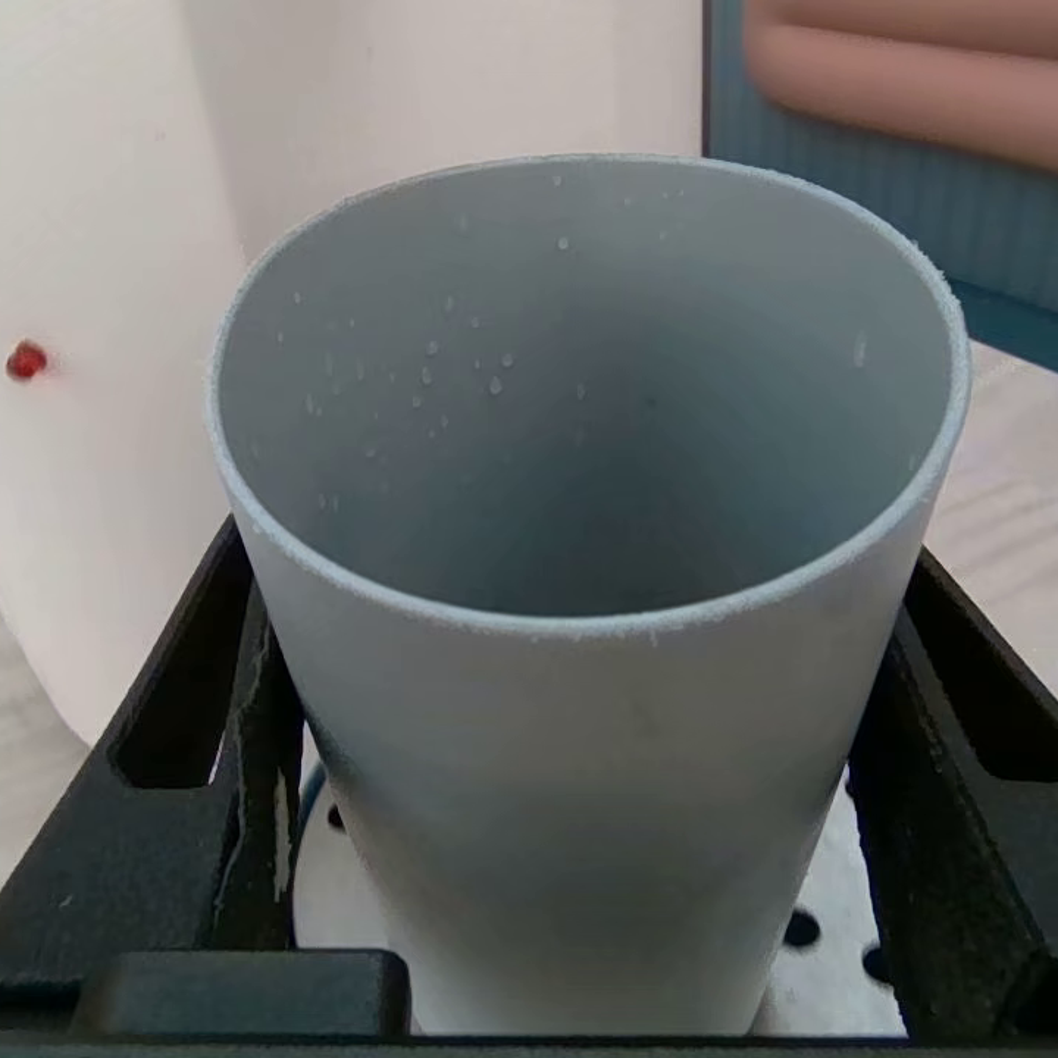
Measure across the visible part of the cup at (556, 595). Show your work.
Real span ≈ 5.2 cm
Edges: (259, 595), (902, 595)
Span in pixels = 902 - 259 = 643 px
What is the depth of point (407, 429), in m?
0.124
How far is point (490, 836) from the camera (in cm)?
8.5
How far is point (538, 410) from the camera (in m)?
0.131
